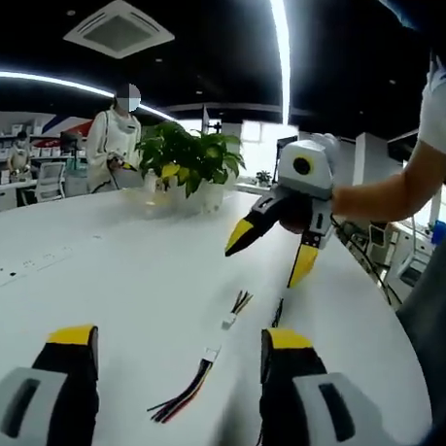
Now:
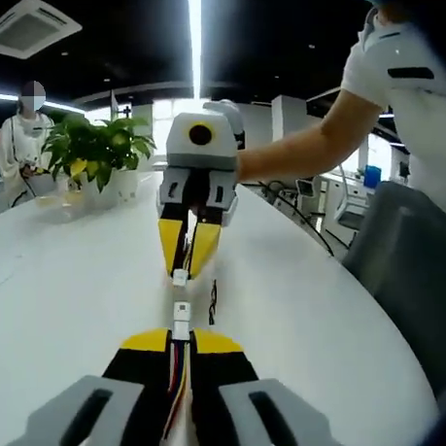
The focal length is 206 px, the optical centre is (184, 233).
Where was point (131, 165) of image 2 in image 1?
[220, 180]
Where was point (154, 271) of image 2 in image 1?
[229, 280]
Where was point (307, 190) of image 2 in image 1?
[378, 239]
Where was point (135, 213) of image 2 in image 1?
[216, 225]
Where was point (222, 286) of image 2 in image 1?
[288, 306]
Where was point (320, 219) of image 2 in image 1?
[384, 271]
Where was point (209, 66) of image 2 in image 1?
[297, 93]
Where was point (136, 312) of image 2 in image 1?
[205, 310]
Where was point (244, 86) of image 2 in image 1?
[330, 118]
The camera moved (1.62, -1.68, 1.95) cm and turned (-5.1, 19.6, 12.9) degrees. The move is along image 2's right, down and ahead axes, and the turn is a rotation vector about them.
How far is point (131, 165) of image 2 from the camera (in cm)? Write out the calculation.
Match in image 1: (220, 180)
Lens distortion: too large to triangulate
Depth by eye ≈ 60.8 cm
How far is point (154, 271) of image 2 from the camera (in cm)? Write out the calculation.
Match in image 1: (229, 280)
Lens distortion: small
With the camera's turn undone = (229, 280) rotated by (5.1, -19.6, -12.9) degrees = (165, 257)
Shift in y = 257 - 271 = -14 px
Pixels from centre = 257 - 233 = 24 px
Depth = (focal length · move down - pixels from centre · move ahead) / shift = (206 · (-1.68) - 24 · 1.95) / (-14) = (-346.08 - 46.8) / (-14) = -392.88 / (-14) = 28.1 cm
